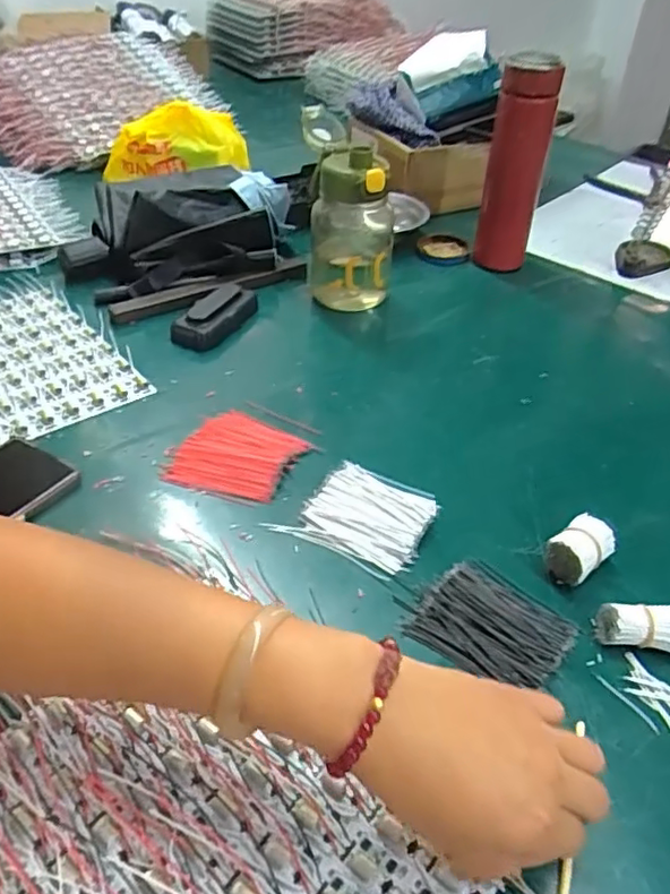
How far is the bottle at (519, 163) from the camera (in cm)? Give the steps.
Endpoints: (537, 52), (495, 273)
Physical size ≈ 25.3 cm
Apparent size = sqrt((537 - 495)^2 + (273 - 52)^2) = 225 px
Focal length ≈ 670 px
Distance from the camera = focal length * physical size / apparent size = 670 * 25.3 / 225 = 75.3 cm
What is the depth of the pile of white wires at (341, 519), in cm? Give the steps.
Endpoints: (263, 525), (439, 507)
Physical size ≈ 13.2 cm
Apparent size = sqrt((439 - 263)^2 + (525 - 507)^2) = 177 px
Distance from the camera = focal length * physical size / apparent size = 670 * 13.2 / 177 = 50.0 cm
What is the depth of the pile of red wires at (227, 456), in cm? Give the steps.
Endpoints: (161, 473), (312, 448)
Physical size ≈ 12.5 cm
Apparent size = sqrt((312 - 161)^2 + (473 - 448)^2) = 153 px
Distance from the camera = focal length * physical size / apparent size = 670 * 12.5 / 153 = 54.7 cm
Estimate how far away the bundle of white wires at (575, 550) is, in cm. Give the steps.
Endpoints: (550, 576), (607, 523)
Physical size ≈ 5.4 cm
Apparent size = sqrt((607 - 550)^2 + (576 - 523)^2) = 78 px
Distance from the camera = focal length * physical size / apparent size = 670 * 5.4 / 78 = 46.4 cm
